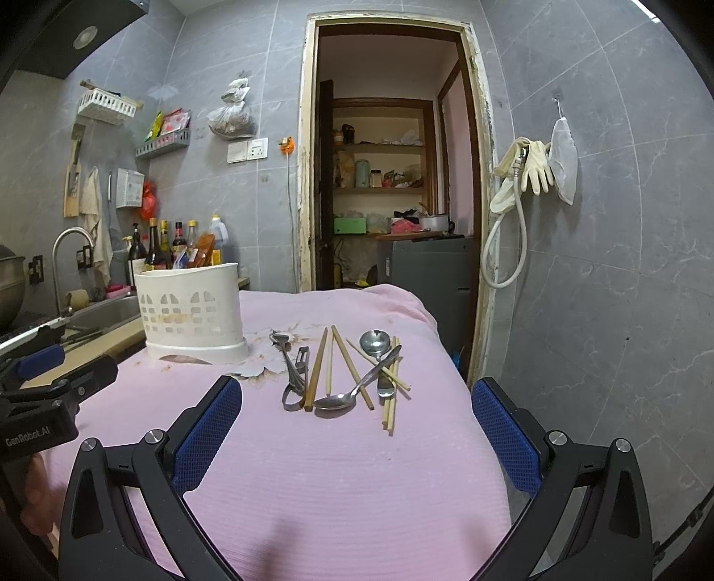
Pixel (x=339, y=382) and pixel (x=540, y=214): which is further from the camera?
Answer:
Pixel (x=540, y=214).
Which has the larger distance to the camera, pixel (x=161, y=279) or pixel (x=534, y=221)?
Answer:
Pixel (x=534, y=221).
please estimate depth for pixel (x=496, y=342)
(in cm)
Answer:
102 cm.
